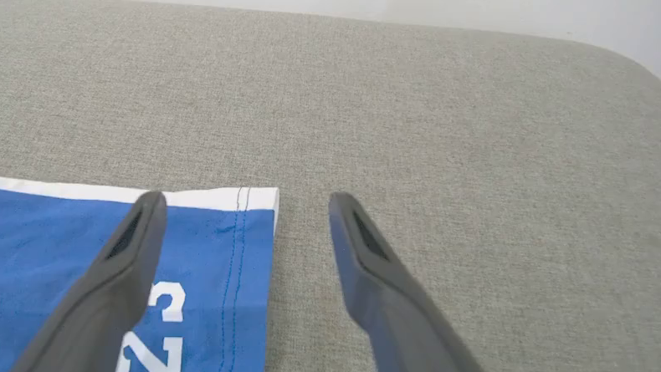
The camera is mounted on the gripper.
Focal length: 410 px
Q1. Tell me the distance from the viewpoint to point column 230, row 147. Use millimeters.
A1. About 255 mm.

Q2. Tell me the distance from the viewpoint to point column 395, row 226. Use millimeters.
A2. About 241 mm.

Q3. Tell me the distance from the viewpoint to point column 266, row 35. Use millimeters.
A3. About 364 mm.

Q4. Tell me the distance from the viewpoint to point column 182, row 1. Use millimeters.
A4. About 499 mm.

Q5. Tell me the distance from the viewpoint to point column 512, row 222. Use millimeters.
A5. About 263 mm.

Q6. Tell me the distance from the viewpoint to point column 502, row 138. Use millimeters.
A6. About 315 mm.

